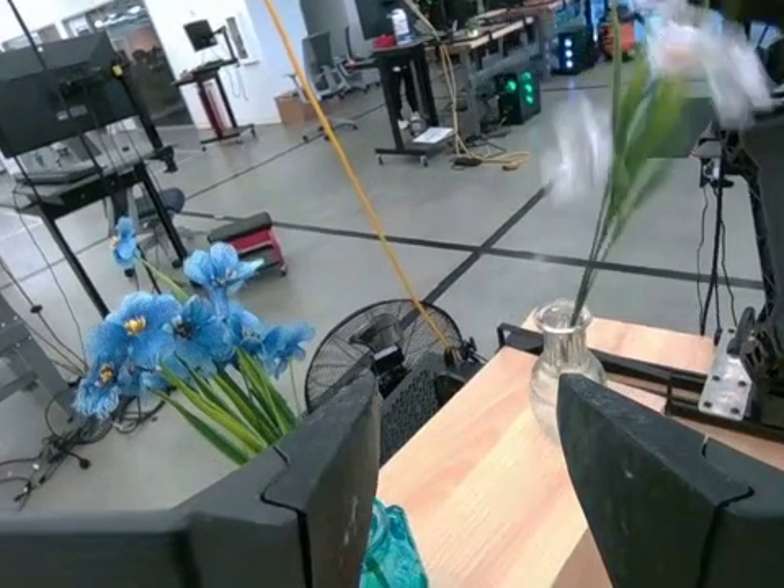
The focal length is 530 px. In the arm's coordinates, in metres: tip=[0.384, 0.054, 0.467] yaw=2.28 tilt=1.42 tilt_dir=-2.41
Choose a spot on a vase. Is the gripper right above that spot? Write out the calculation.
Vase: pixel (565, 358)
Where the gripper would land: below the image
Offset right in the image ≈ 0.088 m
Offset up in the image ≈ 0.302 m
Image right, in the arm's axes = (cos(yaw), sin(yaw)) = (cos(2.28), sin(2.28)) = (-0.651, 0.759)
Image up, in the arm's axes = (-sin(yaw), cos(yaw)) = (-0.759, -0.651)
Move = offset right × image right + offset up × image up = 0.088 × (-0.651, 0.759) + 0.302 × (-0.759, -0.651) = (-0.287, -0.130) m
New position = tip + move = (0.384, 0.054) + (-0.287, -0.130) = (0.097, -0.076) m
Length of the move = √((-0.287)² + (-0.130)²) = 0.315 m
Lined up (within 0.02 m)? 0.315 ≥ 0.02, so no
